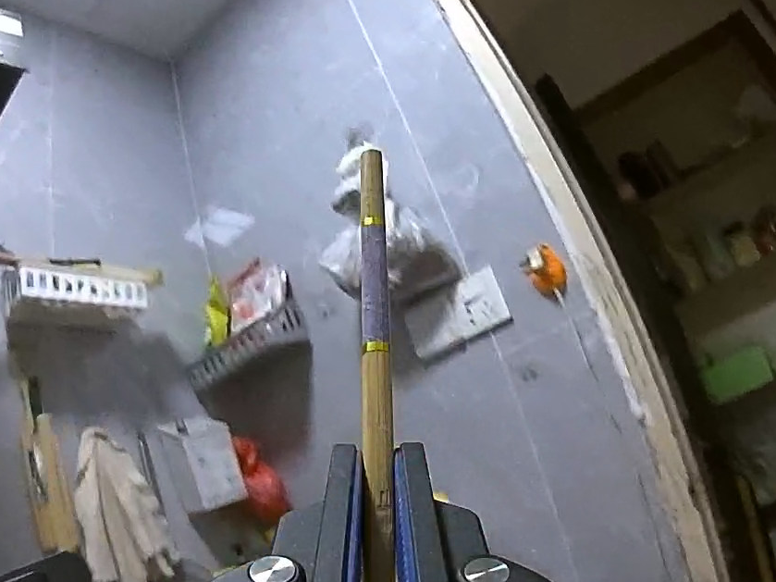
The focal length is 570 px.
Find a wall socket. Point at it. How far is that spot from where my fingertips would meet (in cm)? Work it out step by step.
Where the fingertips would meet: at (372, 469), depth ≈ 12.9 cm
Wall socket: at (463, 310), depth ≈ 87.3 cm
Forward = object depth - fingertip depth = 87.3 - 12.9 = 74.4 cm
Right of the fingertips ≈ 14.7 cm
Down from the fingertips ≈ -4.0 cm
Total distance = √(forward² + right² + down²) = √(74.4² + 14.7² + (-4.0)²) = 75.9 cm
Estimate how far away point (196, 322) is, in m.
1.183
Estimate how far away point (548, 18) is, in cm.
168.0
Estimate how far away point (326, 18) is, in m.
1.117
